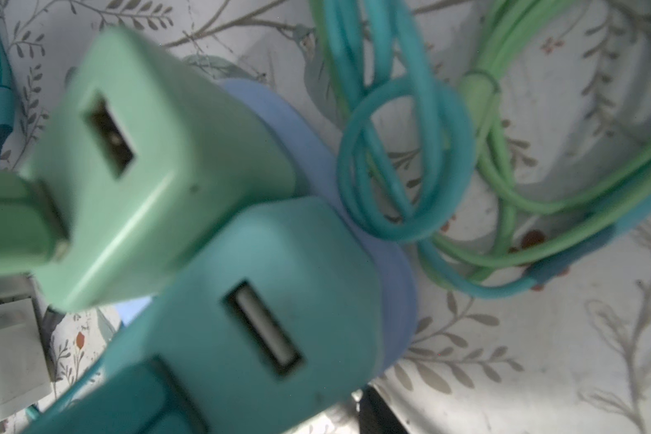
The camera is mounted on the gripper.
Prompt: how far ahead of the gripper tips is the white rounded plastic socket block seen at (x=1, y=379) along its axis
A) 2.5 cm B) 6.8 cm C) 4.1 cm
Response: C)

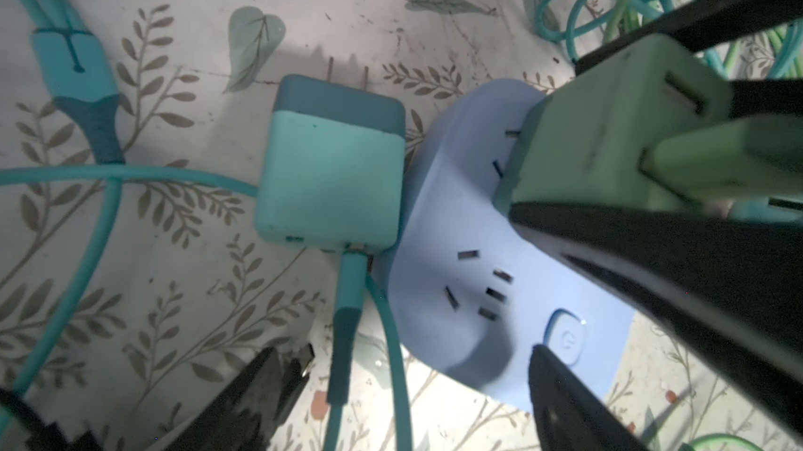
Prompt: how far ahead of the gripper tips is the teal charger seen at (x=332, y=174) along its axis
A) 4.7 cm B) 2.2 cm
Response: B)

